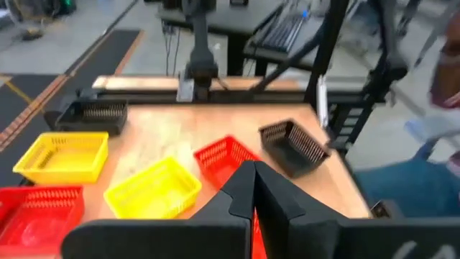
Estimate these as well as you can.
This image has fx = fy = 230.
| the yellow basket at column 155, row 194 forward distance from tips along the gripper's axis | 0.32 m |
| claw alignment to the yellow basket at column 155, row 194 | 0.17 m left and 0.24 m down |
